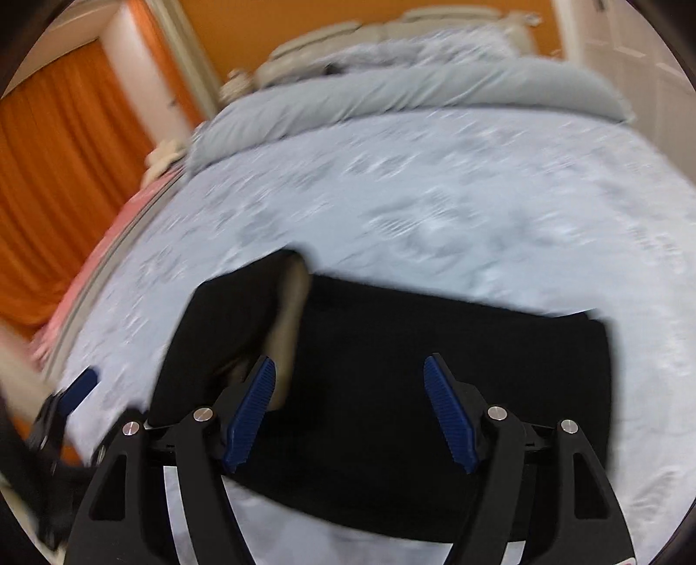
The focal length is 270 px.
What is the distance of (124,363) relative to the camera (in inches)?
13.44

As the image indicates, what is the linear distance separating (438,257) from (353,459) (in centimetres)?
21.1

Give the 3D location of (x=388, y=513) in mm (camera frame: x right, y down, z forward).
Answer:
(27, 151, 137)

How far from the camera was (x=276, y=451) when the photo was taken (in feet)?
0.618

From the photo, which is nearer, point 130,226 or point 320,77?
point 320,77

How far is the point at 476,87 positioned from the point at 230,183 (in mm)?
771

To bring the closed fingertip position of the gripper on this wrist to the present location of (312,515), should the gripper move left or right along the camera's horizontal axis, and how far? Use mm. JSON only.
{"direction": "left", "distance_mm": 29}

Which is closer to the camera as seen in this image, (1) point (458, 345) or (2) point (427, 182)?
(1) point (458, 345)

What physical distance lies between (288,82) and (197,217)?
2.964ft

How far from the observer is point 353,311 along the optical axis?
0.838 feet

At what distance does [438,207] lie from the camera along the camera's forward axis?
1.081ft

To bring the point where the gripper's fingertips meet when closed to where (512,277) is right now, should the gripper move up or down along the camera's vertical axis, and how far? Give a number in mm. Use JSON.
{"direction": "up", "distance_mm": 52}

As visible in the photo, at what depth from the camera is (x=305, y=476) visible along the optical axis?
170mm

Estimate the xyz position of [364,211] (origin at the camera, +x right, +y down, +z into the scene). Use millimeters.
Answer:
(21, -115, 370)

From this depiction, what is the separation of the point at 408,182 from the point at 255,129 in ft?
2.626

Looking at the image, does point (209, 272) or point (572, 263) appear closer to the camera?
point (572, 263)

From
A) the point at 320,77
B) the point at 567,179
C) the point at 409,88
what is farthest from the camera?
the point at 320,77

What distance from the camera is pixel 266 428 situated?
0.667 feet

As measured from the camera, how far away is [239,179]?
686mm

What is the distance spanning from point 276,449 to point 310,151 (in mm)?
673

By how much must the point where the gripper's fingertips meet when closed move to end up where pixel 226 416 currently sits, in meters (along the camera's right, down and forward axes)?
(-0.041, 0.004, -0.054)

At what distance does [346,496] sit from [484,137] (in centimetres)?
61.2

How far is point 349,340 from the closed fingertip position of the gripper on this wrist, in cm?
10.8

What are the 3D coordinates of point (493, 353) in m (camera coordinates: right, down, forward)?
(0.113, 0.048, 0.188)

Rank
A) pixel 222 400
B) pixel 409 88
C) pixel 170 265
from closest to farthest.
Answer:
pixel 222 400, pixel 170 265, pixel 409 88

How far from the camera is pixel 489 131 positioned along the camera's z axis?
45.1 centimetres

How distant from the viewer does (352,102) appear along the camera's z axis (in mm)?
707
